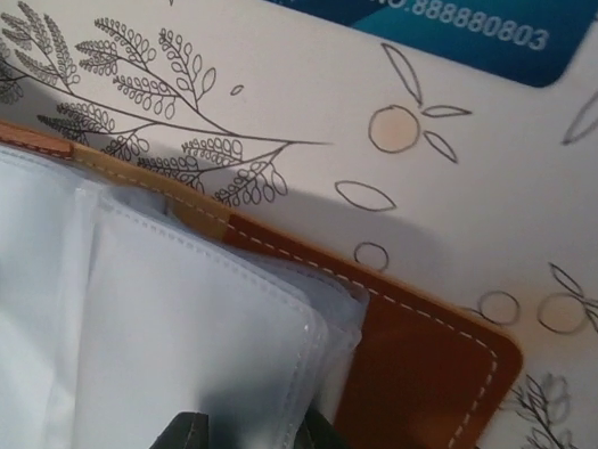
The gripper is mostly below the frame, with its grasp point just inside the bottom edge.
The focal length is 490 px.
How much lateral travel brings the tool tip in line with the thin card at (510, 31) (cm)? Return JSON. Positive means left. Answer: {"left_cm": -3.7}
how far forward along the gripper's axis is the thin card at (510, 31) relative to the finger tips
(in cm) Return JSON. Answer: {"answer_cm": 0.8}
